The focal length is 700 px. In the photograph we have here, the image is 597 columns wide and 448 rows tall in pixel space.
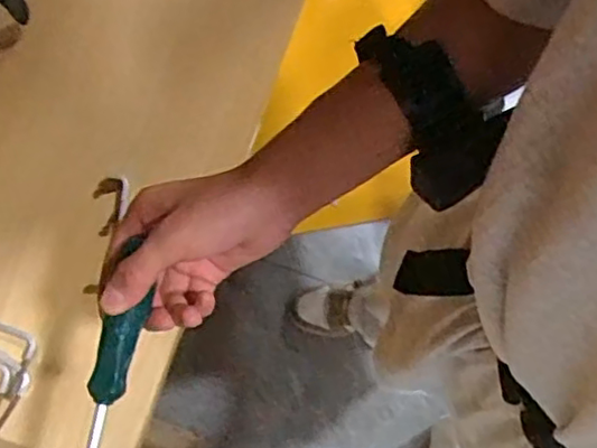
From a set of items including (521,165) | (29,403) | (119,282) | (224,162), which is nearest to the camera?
(521,165)

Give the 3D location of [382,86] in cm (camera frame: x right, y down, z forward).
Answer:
(4.7, -7.9, 40.6)

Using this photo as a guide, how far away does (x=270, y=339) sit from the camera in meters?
1.274

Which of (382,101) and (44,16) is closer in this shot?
(382,101)

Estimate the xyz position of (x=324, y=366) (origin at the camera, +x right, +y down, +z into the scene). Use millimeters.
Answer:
(45, 259, 1291)

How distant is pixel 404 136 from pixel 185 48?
320 millimetres

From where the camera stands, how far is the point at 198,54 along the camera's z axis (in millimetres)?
663

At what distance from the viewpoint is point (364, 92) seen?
1.331 ft

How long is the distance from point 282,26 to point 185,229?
1.073 ft

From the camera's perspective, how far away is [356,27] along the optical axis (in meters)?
1.015

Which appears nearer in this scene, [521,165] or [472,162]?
[521,165]

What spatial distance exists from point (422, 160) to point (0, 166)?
15.74 inches

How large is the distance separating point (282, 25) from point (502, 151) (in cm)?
36.0

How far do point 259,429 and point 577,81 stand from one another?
1.056m

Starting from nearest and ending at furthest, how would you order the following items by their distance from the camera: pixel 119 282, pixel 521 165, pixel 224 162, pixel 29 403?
pixel 521 165, pixel 119 282, pixel 29 403, pixel 224 162

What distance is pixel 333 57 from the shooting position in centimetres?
101.7

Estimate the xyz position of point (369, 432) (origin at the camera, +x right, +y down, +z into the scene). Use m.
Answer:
(0.117, 0.354, 1.214)

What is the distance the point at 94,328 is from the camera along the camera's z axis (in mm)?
585

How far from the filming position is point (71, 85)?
2.116 ft

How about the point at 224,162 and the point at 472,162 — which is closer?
the point at 472,162

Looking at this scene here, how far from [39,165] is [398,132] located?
0.361 meters

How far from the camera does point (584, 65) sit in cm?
30.4

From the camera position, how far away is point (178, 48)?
0.662 meters
